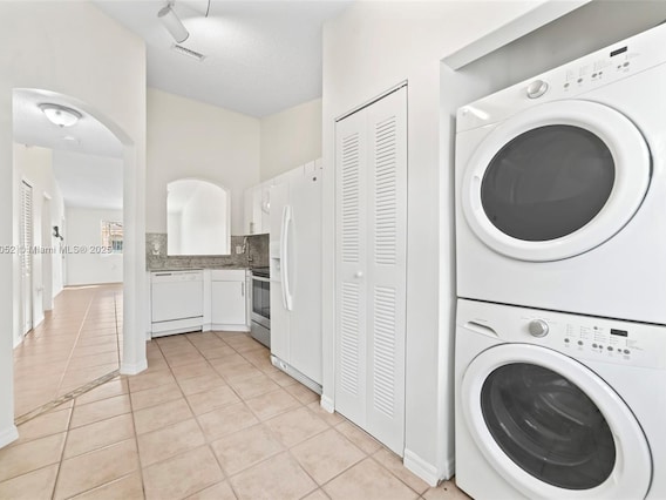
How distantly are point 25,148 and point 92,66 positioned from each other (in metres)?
2.87

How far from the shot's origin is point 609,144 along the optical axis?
0.97 metres

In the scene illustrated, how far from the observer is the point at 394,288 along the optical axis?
169cm

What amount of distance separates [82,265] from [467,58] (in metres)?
11.9

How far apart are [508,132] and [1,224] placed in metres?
2.67

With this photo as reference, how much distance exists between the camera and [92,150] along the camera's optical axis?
16.1 feet

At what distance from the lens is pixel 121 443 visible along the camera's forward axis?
1.81 metres

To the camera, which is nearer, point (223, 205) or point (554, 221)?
point (554, 221)

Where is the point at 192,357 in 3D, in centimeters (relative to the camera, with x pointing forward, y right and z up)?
(318, -144, -110)

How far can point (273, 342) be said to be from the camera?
2943mm

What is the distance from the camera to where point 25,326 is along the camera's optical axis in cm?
394

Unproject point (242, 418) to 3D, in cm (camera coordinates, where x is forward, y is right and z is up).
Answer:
(206, -61, -112)

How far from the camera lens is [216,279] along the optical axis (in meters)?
4.14

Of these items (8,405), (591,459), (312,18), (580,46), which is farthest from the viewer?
(312,18)

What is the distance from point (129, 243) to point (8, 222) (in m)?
0.92

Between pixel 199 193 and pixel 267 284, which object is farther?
pixel 199 193

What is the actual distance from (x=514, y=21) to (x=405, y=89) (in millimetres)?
550

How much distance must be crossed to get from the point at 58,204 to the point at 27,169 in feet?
11.3

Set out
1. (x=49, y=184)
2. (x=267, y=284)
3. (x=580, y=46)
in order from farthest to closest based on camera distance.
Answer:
(x=49, y=184), (x=267, y=284), (x=580, y=46)

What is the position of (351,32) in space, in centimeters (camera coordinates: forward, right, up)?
(203, 12, 144)

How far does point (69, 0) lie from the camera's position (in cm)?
217

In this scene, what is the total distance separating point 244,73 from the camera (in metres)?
3.39

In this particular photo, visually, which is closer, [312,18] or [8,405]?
[8,405]
